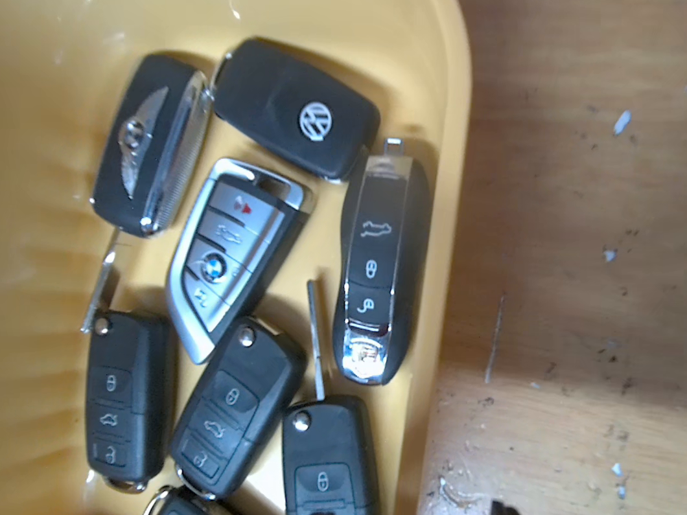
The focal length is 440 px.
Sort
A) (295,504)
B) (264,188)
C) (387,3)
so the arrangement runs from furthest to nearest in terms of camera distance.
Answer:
(264,188) → (295,504) → (387,3)

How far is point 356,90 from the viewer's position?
0.174 metres

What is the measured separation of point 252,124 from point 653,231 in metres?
0.152

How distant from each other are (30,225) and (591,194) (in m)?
0.207

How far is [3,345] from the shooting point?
0.571ft

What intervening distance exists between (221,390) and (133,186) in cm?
8.2

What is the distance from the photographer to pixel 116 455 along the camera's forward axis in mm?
183

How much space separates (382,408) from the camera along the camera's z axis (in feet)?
0.543

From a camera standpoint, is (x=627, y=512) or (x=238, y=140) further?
(x=238, y=140)

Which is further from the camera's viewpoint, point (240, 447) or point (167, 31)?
point (167, 31)

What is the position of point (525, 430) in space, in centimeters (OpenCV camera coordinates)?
(6.9, 6.1, 15.2)

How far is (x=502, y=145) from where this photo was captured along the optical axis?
161 mm

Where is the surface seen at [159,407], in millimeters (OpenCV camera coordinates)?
(-73, 57, 184)

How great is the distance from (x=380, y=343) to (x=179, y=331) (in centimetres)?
8.4

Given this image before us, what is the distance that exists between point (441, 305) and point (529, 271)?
0.072 meters

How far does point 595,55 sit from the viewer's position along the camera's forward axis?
153 mm

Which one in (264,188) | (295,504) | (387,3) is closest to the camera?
(387,3)

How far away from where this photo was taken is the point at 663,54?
146mm

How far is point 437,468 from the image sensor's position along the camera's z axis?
0.161 meters

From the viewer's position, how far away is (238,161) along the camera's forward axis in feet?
0.579

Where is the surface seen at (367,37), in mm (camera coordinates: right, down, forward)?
(10, -73, 161)

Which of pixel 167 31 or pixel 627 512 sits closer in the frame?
pixel 627 512

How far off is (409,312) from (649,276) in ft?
0.285
